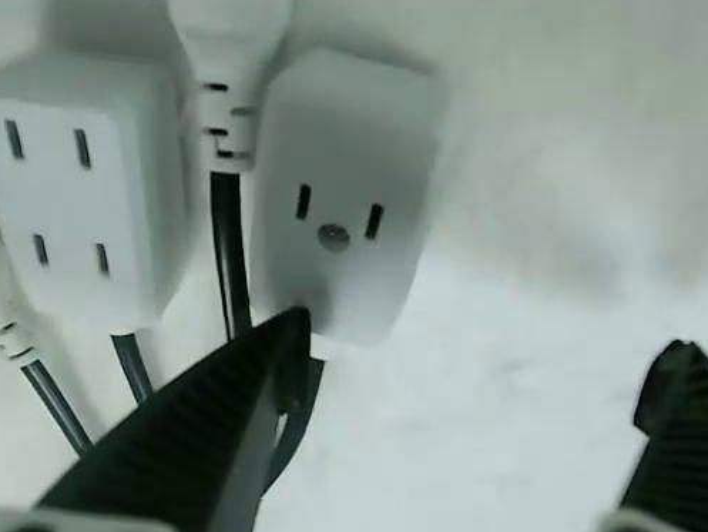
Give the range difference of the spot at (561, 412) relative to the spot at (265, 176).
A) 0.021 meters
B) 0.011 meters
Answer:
A)
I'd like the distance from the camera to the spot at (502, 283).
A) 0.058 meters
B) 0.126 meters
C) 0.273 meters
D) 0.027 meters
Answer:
B)
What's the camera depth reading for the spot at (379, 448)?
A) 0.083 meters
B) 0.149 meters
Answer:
B)
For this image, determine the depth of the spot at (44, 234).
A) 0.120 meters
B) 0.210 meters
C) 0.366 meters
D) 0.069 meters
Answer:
A)
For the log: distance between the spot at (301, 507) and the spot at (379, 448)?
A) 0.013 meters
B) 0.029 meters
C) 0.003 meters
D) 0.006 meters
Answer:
B)
